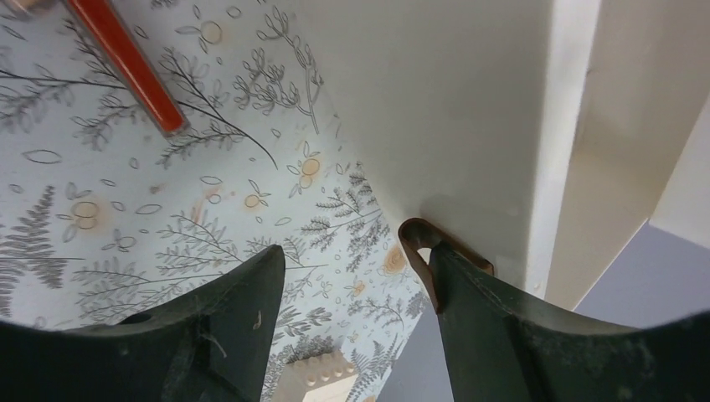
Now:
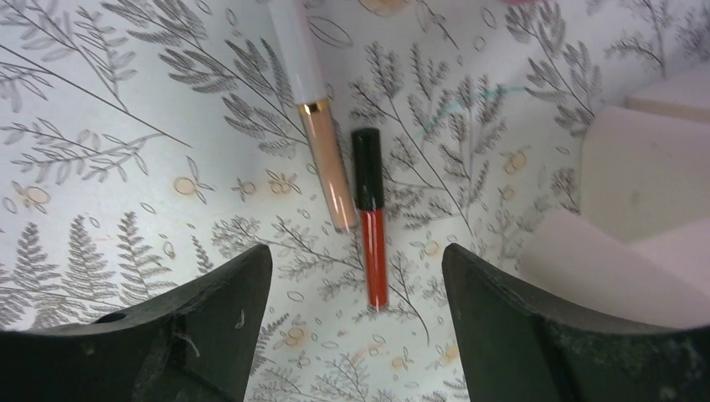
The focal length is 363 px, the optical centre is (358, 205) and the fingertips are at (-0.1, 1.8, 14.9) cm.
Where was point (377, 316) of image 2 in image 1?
[190, 151]
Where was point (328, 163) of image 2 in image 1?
out of view
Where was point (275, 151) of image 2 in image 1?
out of view
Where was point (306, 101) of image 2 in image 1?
out of view
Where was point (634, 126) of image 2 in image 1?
out of view
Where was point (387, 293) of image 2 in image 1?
[179, 112]
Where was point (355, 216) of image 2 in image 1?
out of view
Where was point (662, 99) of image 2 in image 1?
out of view
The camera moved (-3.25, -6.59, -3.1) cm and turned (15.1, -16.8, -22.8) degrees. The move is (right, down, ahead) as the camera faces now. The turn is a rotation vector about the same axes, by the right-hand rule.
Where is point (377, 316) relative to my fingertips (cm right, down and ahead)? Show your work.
In image 1: (190, 151)
Lens distortion: small
Corrected for the turn = (190, 151) rotated by (-15.1, 16.8, 22.8) degrees = (319, 211)
Disparity in y = 211 - 316 = -105 px
Pixels from centre = 211 - 205 = 6 px
Depth = (focal length * move down - pixels from centre * move ahead) / disparity = (363 * (-6.59) - 6 * (-3.1)) / (-105) = (-2392.17 - (-18.6)) / (-105) = -2373.57 / (-105) = 22.6 cm
Right of the camera = (x - centre x) * depth / focal length = (377 - 358) * 22.6 / 363 = 1.2 cm
Down from the camera = (y - centre y) * depth / focal length = (316 - 205) * 22.6 / 363 = 6.9 cm
Offset = (right, down, depth) - fingertips = (1.2, 6.9, 22.6) - (-0.1, 1.8, 14.9) = (1.3, 5.1, 7.7) cm
If I closed now, would that point be between the fingertips? no
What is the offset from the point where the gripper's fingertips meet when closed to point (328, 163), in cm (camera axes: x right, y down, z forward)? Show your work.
In image 1: out of view, so can't triangulate
Estimated depth ≈ 16.2 cm
Right of the camera = (x - centre x) * depth / focal length = (328 - 358) * 16.2 / 363 = -1.3 cm
Down from the camera = (y - centre y) * depth / focal length = (163 - 205) * 16.2 / 363 = -1.9 cm
Offset = (right, down, depth) - fingertips = (-1.3, -1.9, 16.2) - (-0.1, 1.8, 14.9) = (-1.2, -3.7, 1.3) cm
If I closed now, would that point be between the fingertips? no
